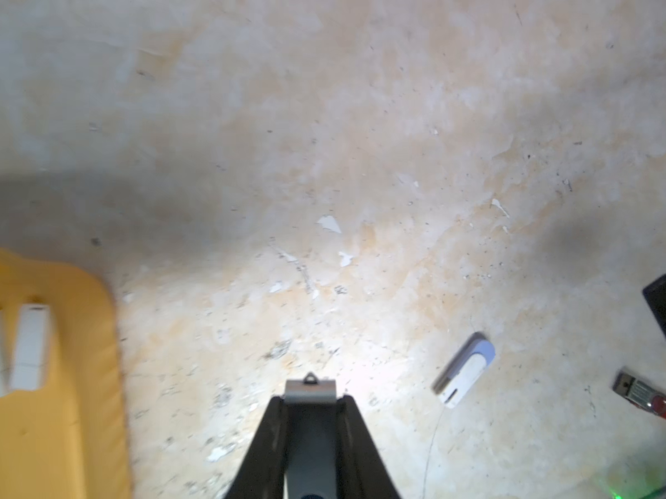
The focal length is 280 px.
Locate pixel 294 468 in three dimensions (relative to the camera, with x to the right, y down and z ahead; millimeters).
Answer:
(-11, 57, 77)

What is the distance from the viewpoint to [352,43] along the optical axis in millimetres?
225

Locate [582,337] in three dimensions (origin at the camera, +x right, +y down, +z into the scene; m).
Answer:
(0.210, 0.070, 0.249)

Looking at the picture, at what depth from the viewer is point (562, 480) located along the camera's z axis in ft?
0.80

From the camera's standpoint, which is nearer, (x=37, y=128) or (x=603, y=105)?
(x=37, y=128)

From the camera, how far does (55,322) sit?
0.19 meters

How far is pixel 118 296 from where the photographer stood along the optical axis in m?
0.20

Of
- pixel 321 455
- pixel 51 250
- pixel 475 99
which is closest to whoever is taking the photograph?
pixel 321 455

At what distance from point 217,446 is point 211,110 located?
9.36 inches

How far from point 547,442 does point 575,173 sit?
21.3 cm

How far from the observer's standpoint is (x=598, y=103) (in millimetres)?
255

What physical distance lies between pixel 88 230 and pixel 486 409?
33.5 cm

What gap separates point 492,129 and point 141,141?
0.911 ft

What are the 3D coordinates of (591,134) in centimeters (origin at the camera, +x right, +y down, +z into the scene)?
(22.1, -9.2, 25.4)

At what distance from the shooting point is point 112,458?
19.1 centimetres

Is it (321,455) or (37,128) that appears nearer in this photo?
(321,455)

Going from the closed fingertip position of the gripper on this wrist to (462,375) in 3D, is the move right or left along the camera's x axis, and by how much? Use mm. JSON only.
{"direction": "right", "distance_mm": 108}

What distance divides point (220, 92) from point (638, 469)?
45.4 centimetres

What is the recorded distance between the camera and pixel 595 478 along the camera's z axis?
0.25 meters

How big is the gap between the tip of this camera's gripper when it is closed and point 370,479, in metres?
0.04

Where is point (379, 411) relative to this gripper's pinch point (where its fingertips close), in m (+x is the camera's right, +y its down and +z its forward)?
(0.041, 0.069, 0.128)

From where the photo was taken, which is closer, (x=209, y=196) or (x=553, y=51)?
(x=209, y=196)

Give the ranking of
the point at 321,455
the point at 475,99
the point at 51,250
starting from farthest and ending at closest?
the point at 475,99 → the point at 51,250 → the point at 321,455

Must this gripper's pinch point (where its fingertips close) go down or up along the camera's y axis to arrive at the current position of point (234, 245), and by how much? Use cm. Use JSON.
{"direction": "up", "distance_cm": 5.4}

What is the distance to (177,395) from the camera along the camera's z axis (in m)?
0.20

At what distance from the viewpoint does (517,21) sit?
0.807ft

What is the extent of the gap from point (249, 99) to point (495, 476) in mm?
345
